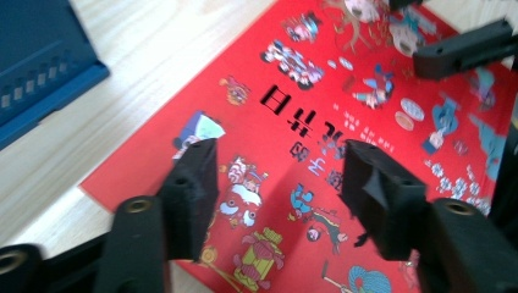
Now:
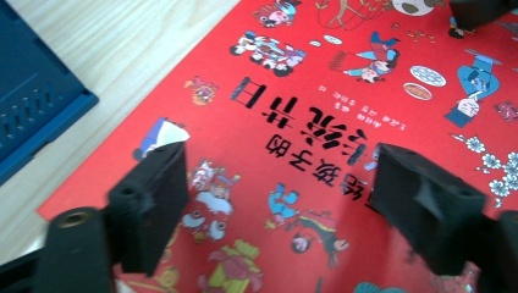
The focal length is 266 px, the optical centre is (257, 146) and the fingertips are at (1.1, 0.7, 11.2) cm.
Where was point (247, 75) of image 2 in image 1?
[275, 83]
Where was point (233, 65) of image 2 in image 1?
[264, 71]
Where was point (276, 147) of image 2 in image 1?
[298, 152]
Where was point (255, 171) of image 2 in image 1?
[280, 172]
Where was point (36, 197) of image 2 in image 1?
[44, 165]
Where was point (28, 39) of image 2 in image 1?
[62, 7]
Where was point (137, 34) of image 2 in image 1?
[151, 10]
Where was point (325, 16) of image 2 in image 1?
[341, 41]
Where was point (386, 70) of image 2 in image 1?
[384, 99]
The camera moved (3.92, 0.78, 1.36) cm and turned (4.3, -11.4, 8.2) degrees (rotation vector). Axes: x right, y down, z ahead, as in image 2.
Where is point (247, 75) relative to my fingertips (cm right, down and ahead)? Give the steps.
Match in image 1: (275, 83)
Lens distortion: small
Corrected for the turn = (275, 83) rotated by (-4.3, 11.4, -8.2) degrees = (321, 96)
Parallax in x = 321 - 247 = 74 px
Pixels from centre = 321 - 257 = 64 px
Depth = (focal length · move right - pixels from centre · move ahead) / parallax = (266 · 3.92 - 64 · 1.36) / 74 = (1042.72 - 87.04) / 74 = 955.68 / 74 = 12.9 cm
Right of the camera = (x - centre x) · depth / focal length = (247 - 257) · 12.9 / 266 = -0.5 cm
Down from the camera = (y - centre y) · depth / focal length = (75 - 146) · 12.9 / 266 = -3.4 cm
From the fingertips = (right, down, depth) - fingertips = (-0.5, -3.4, 12.9) - (1.1, 0.7, 11.2) = (-1.6, -4.1, 1.7) cm
Between the fingers? no
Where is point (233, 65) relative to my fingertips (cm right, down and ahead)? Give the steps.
Match in image 1: (264, 71)
Lens distortion: small
Corrected for the turn = (264, 71) rotated by (-4.3, 11.4, -8.2) degrees = (308, 87)
Parallax in x = 308 - 233 = 75 px
Pixels from centre = 308 - 257 = 51 px
Depth = (focal length · move right - pixels from centre · move ahead) / parallax = (266 · 3.92 - 51 · 1.36) / 75 = (1042.72 - 69.36) / 75 = 973.36 / 75 = 13.0 cm
Right of the camera = (x - centre x) · depth / focal length = (233 - 257) · 13.0 / 266 = -1.2 cm
Down from the camera = (y - centre y) · depth / focal length = (65 - 146) · 13.0 / 266 = -4.0 cm
From the fingertips = (right, down, depth) - fingertips = (-1.2, -4.0, 13.0) - (1.1, 0.7, 11.2) = (-2.3, -4.7, 1.8) cm
Between the fingers? no
